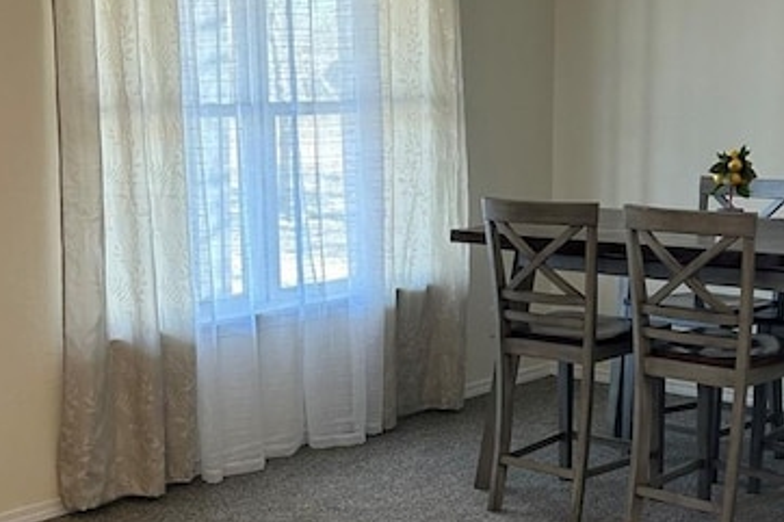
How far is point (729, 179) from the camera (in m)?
4.578
